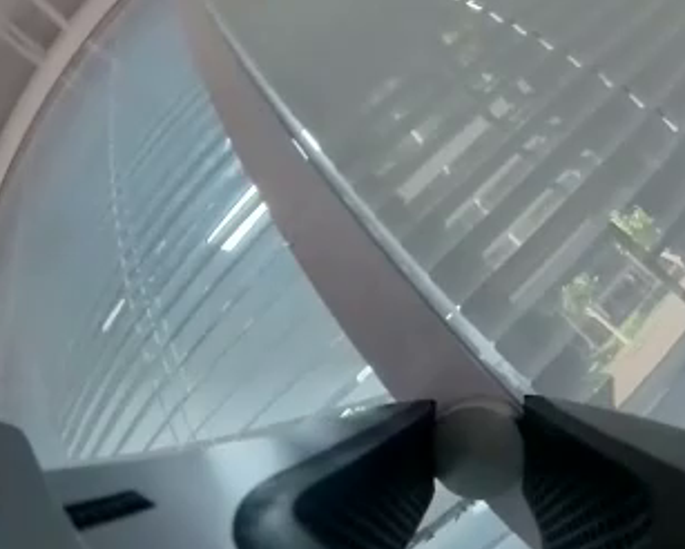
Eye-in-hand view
Need depth of the spot at pixel (650, 315) from the camera. [mm] No need to be exact. Answer in JSON.
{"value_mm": 98}

How far off is the spot at pixel (650, 315) from the spot at pixel (460, 384)? [mm] No need to be exact. Answer in JSON.
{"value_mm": 86}

Could you estimate how far the spot at pixel (460, 384) is from the camera? [mm] No need to be exact. Answer in JSON.
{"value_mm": 107}

Checking: how far is the spot at pixel (422, 226) from my camera right now? [mm] No need to be exact. Answer in JSON.
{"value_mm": 159}

what depth is the spot at pixel (411, 480) at
[mm] No need to be exact. Answer in JSON.
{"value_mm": 91}

how far between the spot at pixel (413, 266) and the spot at pixel (411, 480)
[mm] No need to be exact. Answer in JSON.
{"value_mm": 90}

